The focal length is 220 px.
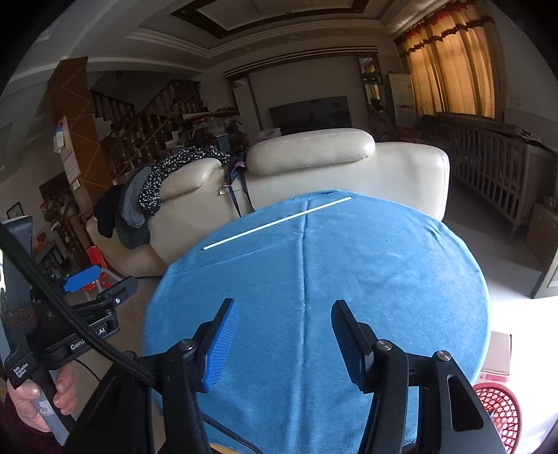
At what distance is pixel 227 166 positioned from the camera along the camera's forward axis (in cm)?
92.3

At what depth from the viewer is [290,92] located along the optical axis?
379.8 cm

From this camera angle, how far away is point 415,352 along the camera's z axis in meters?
0.268

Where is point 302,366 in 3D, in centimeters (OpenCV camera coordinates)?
(3.1, 19.5, 30.7)

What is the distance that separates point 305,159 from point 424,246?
53.2 cm

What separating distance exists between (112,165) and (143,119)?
109.8cm

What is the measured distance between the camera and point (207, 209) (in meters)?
0.994

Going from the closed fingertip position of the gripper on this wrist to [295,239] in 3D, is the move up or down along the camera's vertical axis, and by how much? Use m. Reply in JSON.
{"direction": "up", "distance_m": 0.055}

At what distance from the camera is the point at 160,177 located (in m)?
0.908

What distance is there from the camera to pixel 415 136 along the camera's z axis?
2.687 m

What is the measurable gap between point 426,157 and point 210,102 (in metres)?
5.126

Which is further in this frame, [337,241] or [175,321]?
[337,241]

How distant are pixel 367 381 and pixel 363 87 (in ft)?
16.776

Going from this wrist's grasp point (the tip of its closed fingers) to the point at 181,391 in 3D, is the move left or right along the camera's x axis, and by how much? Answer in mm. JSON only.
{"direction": "left", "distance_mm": 35}

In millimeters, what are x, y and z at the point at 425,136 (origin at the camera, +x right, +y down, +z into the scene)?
(2331, -1792, 2592)

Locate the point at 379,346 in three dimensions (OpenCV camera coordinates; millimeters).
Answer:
(41, 42, 76)

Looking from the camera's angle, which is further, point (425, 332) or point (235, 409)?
point (425, 332)

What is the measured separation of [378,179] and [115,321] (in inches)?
35.01

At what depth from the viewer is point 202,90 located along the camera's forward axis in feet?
12.859

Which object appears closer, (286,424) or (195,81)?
(286,424)

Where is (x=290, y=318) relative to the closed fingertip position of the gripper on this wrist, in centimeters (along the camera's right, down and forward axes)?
(1.4, 10.3, 26.9)

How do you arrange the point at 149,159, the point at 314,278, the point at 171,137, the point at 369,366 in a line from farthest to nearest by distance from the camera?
1. the point at 171,137
2. the point at 149,159
3. the point at 314,278
4. the point at 369,366

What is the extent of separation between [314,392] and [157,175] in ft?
3.568

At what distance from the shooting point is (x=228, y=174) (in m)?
0.901

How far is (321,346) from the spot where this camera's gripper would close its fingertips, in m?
0.251

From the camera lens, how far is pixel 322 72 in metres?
3.429

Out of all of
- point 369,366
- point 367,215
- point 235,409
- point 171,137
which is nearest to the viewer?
point 369,366
